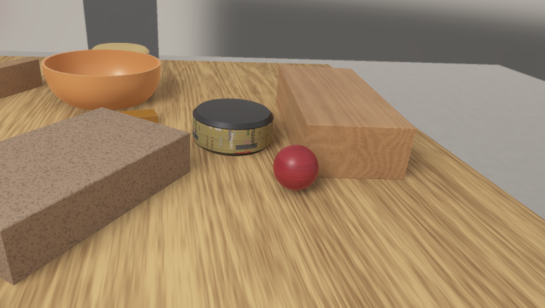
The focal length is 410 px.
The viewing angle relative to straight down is 64 degrees.
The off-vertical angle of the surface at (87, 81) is 2 degrees.
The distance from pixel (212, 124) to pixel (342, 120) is 124 mm.
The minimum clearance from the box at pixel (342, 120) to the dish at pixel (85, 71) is 154 mm.
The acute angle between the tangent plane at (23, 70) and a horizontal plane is 90 degrees.
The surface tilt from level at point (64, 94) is 69 degrees.
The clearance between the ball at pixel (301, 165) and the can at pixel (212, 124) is 49 mm.
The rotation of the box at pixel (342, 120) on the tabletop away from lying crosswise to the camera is 84 degrees.
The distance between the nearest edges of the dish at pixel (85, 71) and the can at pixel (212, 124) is 94 mm.
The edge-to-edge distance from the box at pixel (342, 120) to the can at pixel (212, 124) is 20 mm.
